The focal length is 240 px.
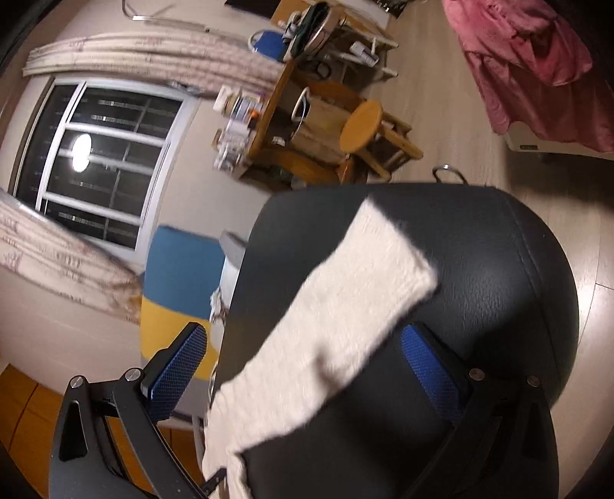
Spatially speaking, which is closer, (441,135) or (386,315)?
(386,315)

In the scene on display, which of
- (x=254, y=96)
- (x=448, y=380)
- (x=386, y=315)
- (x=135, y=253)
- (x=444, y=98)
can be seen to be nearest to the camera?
(x=448, y=380)

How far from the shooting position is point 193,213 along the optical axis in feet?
4.058

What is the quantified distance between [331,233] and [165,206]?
1262mm

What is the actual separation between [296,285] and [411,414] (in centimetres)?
21.2

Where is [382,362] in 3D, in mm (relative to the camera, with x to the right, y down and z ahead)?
(56, 74, 146)

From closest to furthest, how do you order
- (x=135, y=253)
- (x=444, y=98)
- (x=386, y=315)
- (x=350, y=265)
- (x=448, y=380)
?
(x=448, y=380)
(x=386, y=315)
(x=350, y=265)
(x=444, y=98)
(x=135, y=253)

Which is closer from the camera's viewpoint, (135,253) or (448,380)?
(448,380)

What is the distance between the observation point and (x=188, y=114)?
1.121 meters

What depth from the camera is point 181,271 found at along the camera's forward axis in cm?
102.4

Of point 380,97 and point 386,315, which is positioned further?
point 380,97

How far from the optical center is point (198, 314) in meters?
1.056

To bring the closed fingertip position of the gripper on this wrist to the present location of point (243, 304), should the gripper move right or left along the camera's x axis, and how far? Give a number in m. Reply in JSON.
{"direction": "left", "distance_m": 0.136}

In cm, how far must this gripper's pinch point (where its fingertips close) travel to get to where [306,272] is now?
15.6

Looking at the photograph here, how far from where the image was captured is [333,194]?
0.909 feet

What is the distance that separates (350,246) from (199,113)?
4.598 ft

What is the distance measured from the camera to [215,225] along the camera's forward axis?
129.7 cm

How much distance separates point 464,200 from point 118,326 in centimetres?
169.4

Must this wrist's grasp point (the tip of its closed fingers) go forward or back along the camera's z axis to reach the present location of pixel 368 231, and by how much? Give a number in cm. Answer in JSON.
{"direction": "forward", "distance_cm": 6.7}

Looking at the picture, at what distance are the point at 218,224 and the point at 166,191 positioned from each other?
1.246ft

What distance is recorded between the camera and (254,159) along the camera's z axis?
0.848 meters

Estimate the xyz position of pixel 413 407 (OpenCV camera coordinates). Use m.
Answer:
(0.069, 0.094, 0.111)

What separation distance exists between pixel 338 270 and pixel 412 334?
0.421ft

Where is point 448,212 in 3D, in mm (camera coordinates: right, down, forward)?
(96, -29, 132)

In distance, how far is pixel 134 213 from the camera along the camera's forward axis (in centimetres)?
115.9

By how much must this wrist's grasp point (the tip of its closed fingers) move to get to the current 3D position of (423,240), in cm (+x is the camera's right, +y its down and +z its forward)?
(8.2, -4.7, 1.7)

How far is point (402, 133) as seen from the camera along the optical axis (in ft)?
2.831
